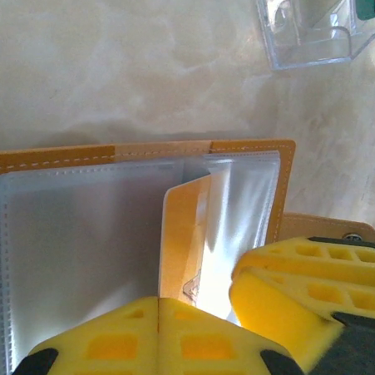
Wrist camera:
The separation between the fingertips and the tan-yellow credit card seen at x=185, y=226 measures 3.3 centimetres.
